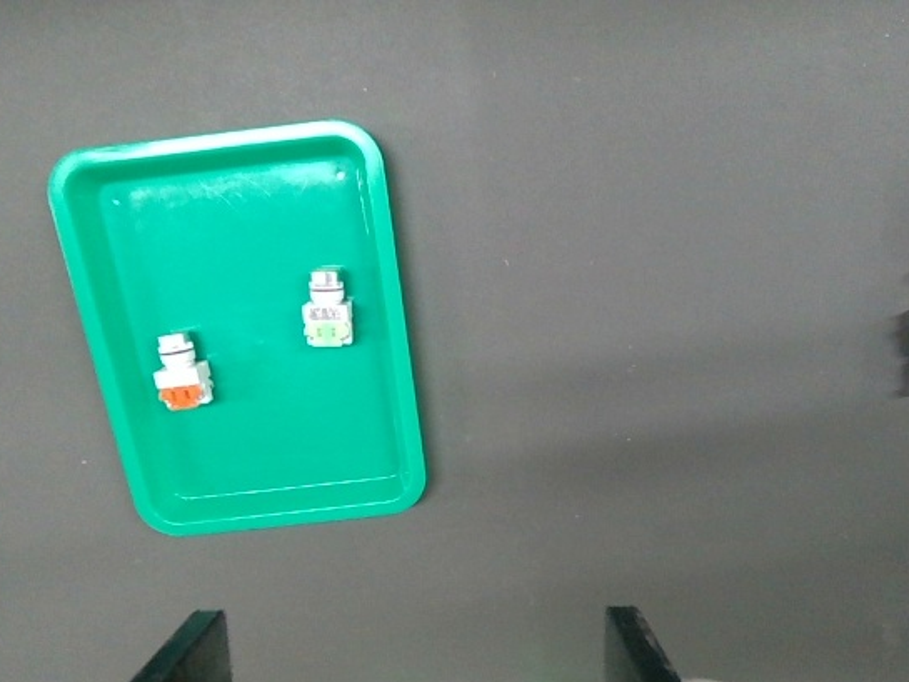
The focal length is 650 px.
I'm curious how wide the green tray is. In cm, please. Number only.
26.0

